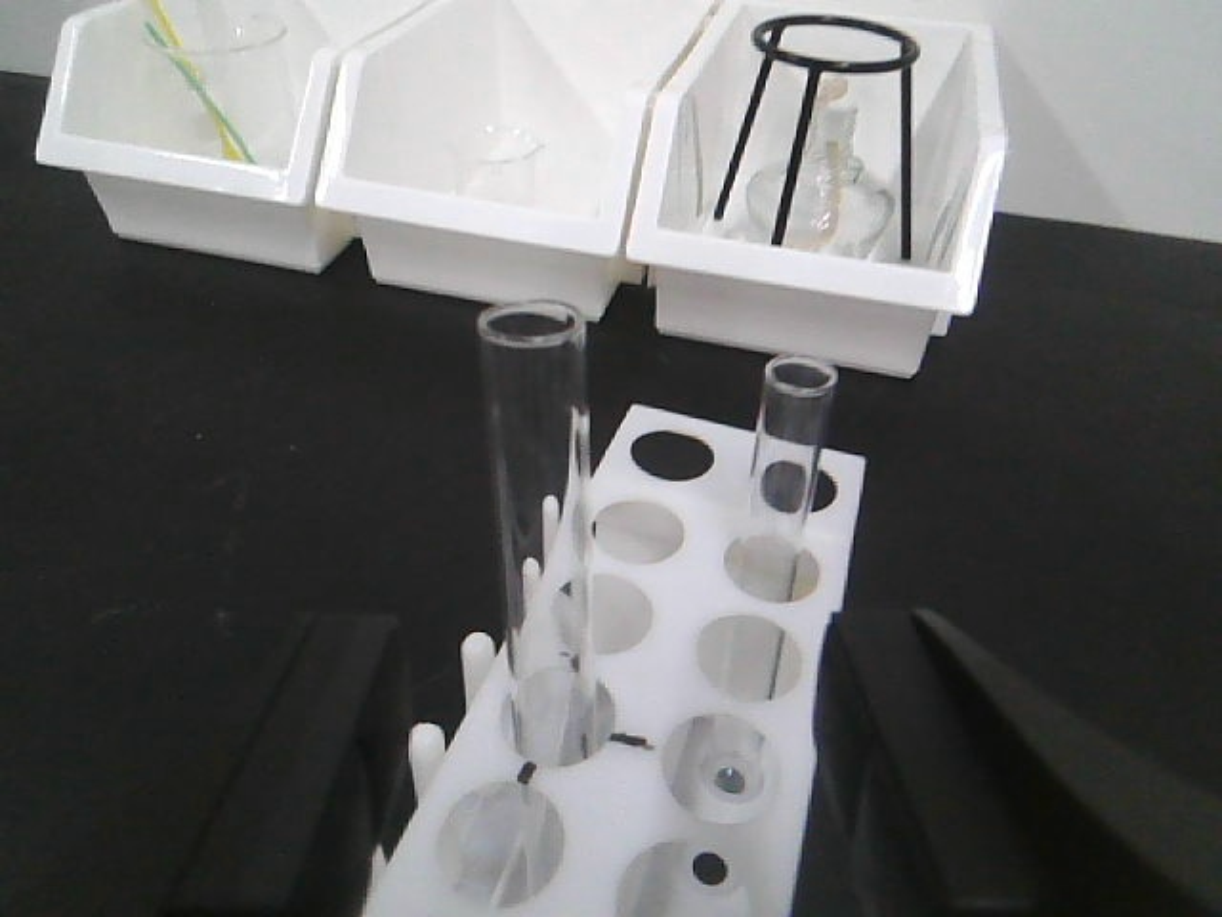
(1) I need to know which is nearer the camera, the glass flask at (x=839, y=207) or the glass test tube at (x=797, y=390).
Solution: Closer: the glass test tube
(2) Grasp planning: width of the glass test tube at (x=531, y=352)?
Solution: Just about 0.6 inches.
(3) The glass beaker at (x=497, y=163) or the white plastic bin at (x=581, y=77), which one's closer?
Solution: The closer one is the glass beaker.
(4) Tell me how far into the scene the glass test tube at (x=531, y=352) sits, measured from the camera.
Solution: Around 5.7 inches.
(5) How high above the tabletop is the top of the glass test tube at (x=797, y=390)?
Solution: Its top is 5.7 inches up.
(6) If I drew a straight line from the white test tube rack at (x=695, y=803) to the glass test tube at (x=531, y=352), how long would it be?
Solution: Roughly 3.7 inches.
